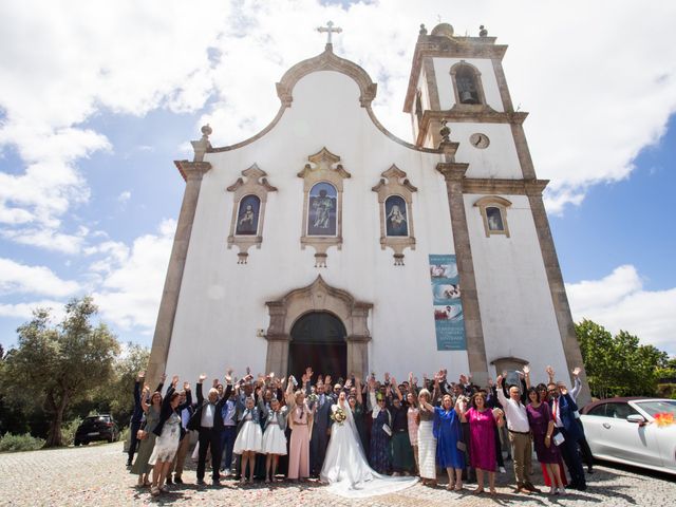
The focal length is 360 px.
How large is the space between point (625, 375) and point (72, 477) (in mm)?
41394

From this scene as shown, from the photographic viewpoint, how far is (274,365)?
1100 centimetres

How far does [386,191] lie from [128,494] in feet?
37.2

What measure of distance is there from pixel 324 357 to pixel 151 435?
592 centimetres

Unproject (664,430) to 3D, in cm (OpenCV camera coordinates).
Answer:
(611, 331, 682)

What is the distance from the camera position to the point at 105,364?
21672 millimetres

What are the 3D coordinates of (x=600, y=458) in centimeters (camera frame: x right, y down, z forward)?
(581, 455, 808)

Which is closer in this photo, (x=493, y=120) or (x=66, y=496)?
(x=66, y=496)

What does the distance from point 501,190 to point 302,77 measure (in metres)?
9.92

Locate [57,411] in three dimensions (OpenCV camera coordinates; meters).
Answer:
(-15.71, 8.85, 20.44)

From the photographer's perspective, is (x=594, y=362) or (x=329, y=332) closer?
(x=329, y=332)

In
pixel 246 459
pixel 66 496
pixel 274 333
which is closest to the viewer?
pixel 66 496

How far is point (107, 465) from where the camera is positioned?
27.2ft

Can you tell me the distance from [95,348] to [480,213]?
2243 cm

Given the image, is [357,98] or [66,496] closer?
[66,496]

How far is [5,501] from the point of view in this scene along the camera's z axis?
5496mm

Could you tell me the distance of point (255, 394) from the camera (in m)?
7.53

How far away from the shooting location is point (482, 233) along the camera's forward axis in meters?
14.5

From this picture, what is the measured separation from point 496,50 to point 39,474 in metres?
24.6

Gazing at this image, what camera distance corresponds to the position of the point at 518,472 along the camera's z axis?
6168mm

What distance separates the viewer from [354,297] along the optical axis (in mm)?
11945

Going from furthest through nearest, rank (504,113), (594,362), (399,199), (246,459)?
1. (594,362)
2. (504,113)
3. (399,199)
4. (246,459)

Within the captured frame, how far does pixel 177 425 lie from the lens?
20.3 feet
